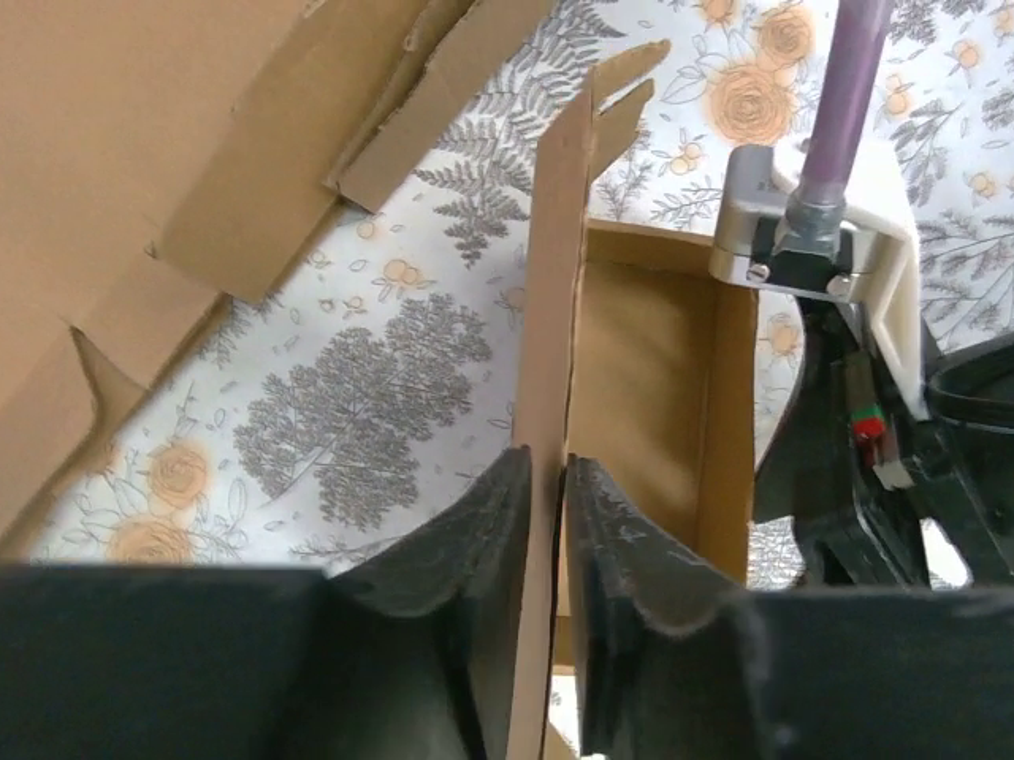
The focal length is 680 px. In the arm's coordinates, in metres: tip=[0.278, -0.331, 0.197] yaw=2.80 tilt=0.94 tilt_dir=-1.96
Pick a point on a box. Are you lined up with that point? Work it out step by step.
Box: at (636, 387)
Spot straight below the gripper: (520, 451)
Gap right in the image ≈ 0.057 m
Gap up in the image ≈ 0.032 m
Image right, in the arm's axes = (cos(yaw), sin(yaw)) = (cos(2.80), sin(2.80)) = (-0.942, 0.335)
Image up, in the arm's axes = (-sin(yaw), cos(yaw)) = (-0.335, -0.942)
Move = gap right × image right + gap up × image up = 0.057 × (-0.942, 0.335) + 0.032 × (-0.335, -0.942) = (-0.064, -0.011) m
New position = tip + move = (0.278, -0.331) + (-0.064, -0.011) = (0.214, -0.342) m
Length of the move = √((-0.064)² + (-0.011)²) = 0.065 m
Lined up (within 0.02 m)? 0.065 ≥ 0.02, so no
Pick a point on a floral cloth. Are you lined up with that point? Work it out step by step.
Floral cloth: at (324, 428)
Spot straight below the gripper: (520, 451)
Gap right in the image ≈ -0.094 m
Gap up in the image ≈ 0.011 m
Image right, in the arm's axes = (cos(yaw), sin(yaw)) = (cos(2.80), sin(2.80)) = (-0.942, 0.335)
Image up, in the arm's axes = (-sin(yaw), cos(yaw)) = (-0.335, -0.942)
Move = gap right × image right + gap up × image up = -0.094 × (-0.942, 0.335) + 0.011 × (-0.335, -0.942) = (0.085, -0.042) m
New position = tip + move = (0.278, -0.331) + (0.085, -0.042) = (0.363, -0.373) m
Length of the move = √(0.085² + (-0.042)²) = 0.095 m
Lined up (within 0.02 m)? 0.095 ≥ 0.02, so no
